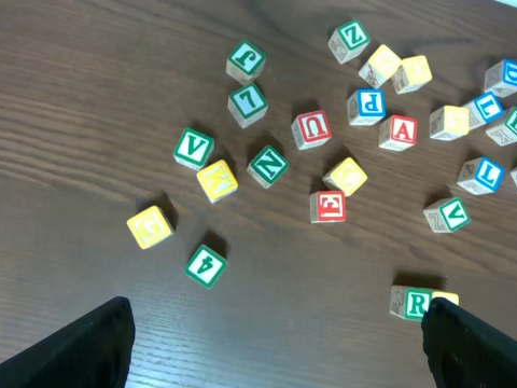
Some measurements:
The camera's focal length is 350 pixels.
the pale yellow-faced cube at (x=346, y=177) distance from the yellow cube at (x=150, y=226): 7.7 in
the pale yellow-faced cube at (x=346, y=177) breadth: 1.3 in
the yellow cube at (x=150, y=226) breadth: 1.2 in
